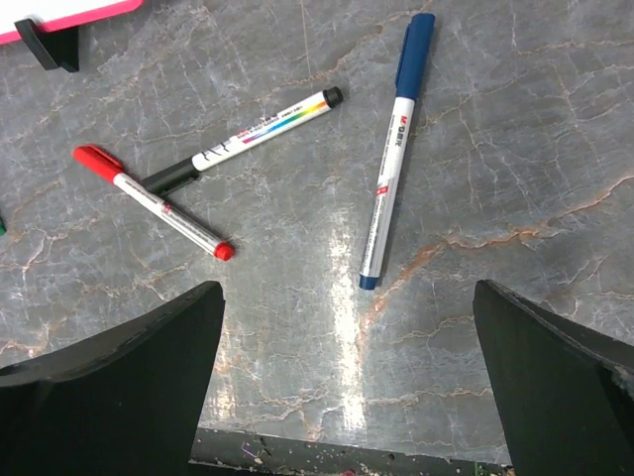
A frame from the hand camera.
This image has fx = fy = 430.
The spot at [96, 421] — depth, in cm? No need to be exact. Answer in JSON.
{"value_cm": 8}
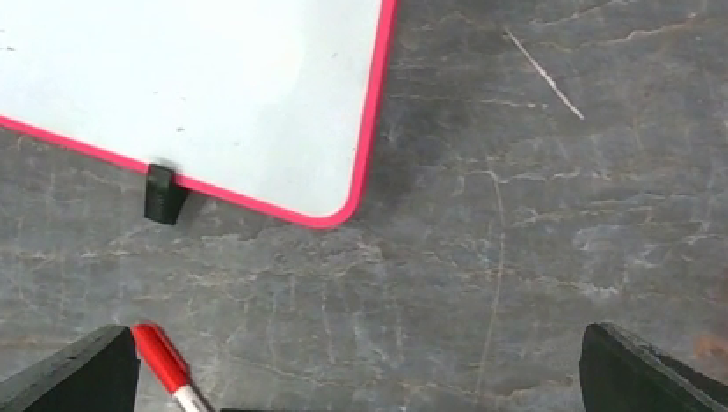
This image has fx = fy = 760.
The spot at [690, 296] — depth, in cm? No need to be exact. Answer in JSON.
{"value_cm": 38}
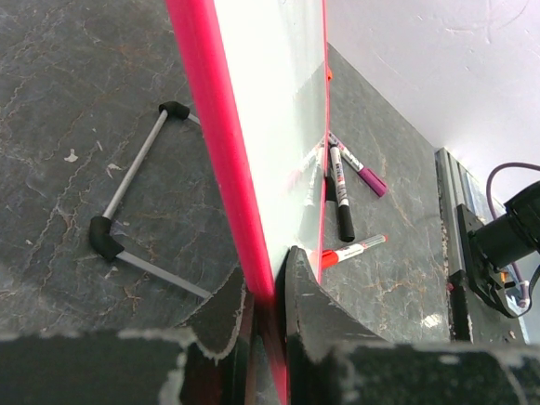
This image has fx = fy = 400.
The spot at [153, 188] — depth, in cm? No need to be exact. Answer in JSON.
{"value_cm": 27}
